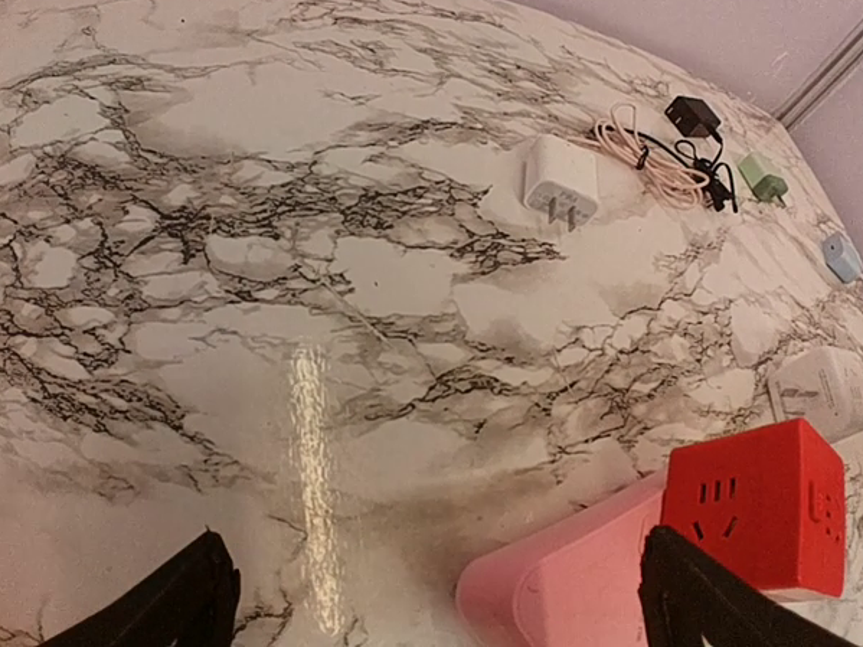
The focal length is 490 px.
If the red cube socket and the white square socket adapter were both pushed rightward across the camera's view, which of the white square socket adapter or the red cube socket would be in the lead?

the red cube socket

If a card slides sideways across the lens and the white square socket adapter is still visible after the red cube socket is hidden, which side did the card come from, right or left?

right

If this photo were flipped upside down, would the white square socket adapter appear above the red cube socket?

no

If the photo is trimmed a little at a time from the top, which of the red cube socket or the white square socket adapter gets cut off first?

the white square socket adapter

